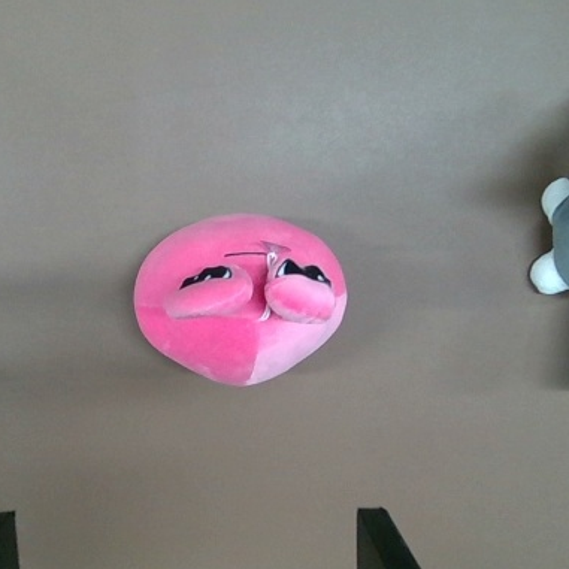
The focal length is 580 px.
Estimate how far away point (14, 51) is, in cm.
55.6
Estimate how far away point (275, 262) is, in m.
0.44
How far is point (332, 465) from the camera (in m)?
0.63
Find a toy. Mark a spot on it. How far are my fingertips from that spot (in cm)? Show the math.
Where the fingertips would meet: at (187, 520), depth ~ 16.4 cm
Toy: at (241, 299), depth ~ 41.2 cm
Forward = object depth - fingertip depth = 41.2 - 16.4 = 24.8 cm
Right of the fingertips ~ 2.2 cm
Down from the fingertips ~ -6.7 cm
Total distance = sqrt(forward**2 + right**2 + down**2) = sqrt(24.8**2 + 2.2**2 + (-6.7)**2) = 25.8 cm
